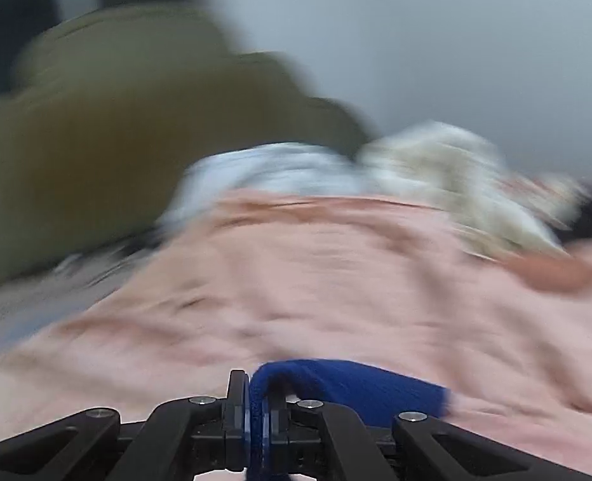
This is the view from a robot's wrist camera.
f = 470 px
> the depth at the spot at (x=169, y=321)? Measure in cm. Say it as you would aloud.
Sixty centimetres.
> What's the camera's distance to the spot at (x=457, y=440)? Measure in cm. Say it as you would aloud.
Eight centimetres.
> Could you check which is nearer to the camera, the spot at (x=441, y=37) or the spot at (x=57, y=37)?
The spot at (x=57, y=37).
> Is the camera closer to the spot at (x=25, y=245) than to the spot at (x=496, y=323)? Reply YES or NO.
NO.
